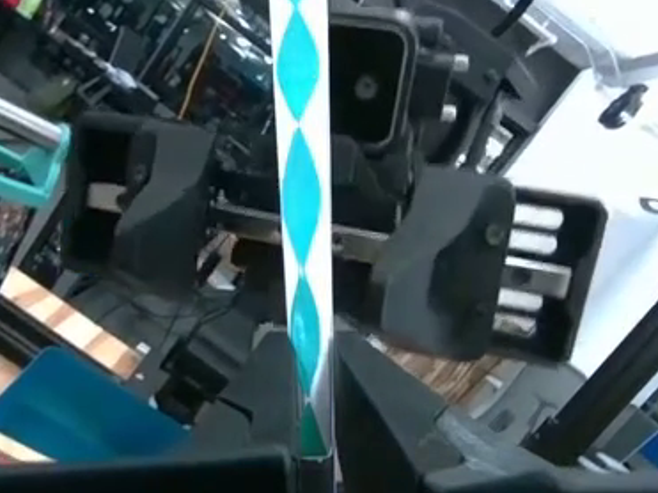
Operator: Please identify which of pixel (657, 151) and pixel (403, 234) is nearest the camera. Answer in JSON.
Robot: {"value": "pixel (403, 234)"}
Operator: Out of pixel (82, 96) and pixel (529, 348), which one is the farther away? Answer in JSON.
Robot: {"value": "pixel (82, 96)"}
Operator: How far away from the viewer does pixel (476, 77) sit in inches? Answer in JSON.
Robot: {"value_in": 10.5}
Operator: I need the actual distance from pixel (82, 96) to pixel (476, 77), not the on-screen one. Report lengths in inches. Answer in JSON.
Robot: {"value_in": 175.0}
